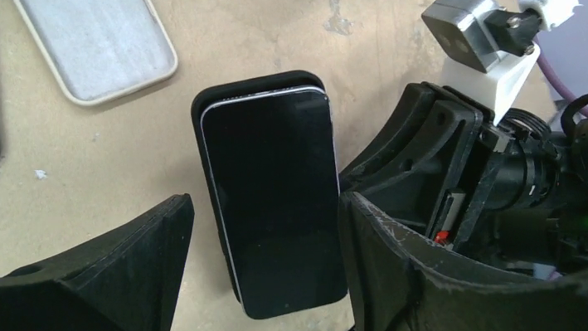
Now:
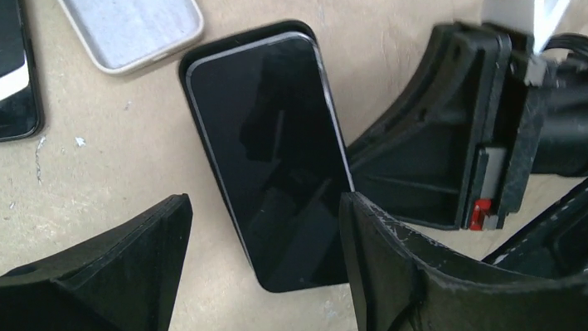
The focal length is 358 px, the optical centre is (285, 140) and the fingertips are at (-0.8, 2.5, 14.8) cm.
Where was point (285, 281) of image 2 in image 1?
[270, 308]
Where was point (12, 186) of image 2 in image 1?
out of view
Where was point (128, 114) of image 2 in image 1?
[95, 146]
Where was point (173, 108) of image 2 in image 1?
[142, 141]
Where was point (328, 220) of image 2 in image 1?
[315, 249]
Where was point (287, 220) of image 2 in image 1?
[277, 250]
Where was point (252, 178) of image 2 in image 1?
[250, 215]
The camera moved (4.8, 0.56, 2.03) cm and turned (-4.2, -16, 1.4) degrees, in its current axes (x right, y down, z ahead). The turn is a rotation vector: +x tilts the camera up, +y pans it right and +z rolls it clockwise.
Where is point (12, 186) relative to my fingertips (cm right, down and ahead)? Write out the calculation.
In image 1: out of view, so can't triangulate
Depth ≈ 21.3 cm
Right of the camera ≈ -16.5 cm
Down from the camera ≈ 2.8 cm
Offset = (right, down, depth) - fingertips = (-16.5, 2.8, 21.3) - (-0.8, 2.5, 14.8) = (-15.7, 0.3, 6.5) cm
Between the fingers? no
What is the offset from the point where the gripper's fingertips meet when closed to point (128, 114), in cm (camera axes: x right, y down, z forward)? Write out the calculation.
In image 1: (95, 146)
Lens distortion: small
Without the rotation = (95, 146) rotated by (4.2, 16, -1.4) degrees = (209, 123)
Shift in x = 209 - 128 = 81 px
Pixels from centre = 209 - 285 = -76 px
Depth = (focal length · move right - pixels from centre · move ahead) / shift = (358 · 4.8 - (-76) · 2.03) / 81 = (1718.4 - (-154.28)) / 81 = 1872.68 / 81 = 23.1 cm
Right of the camera = (x - centre x) · depth / focal length = (128 - 285) · 23.1 / 358 = -10.1 cm
Down from the camera = (y - centre y) · depth / focal length = (114 - 140) · 23.1 / 358 = -1.7 cm
Offset = (right, down, depth) - fingertips = (-10.1, -1.7, 23.1) - (-0.8, 2.5, 14.8) = (-9.3, -4.2, 8.3) cm
Between the fingers? no
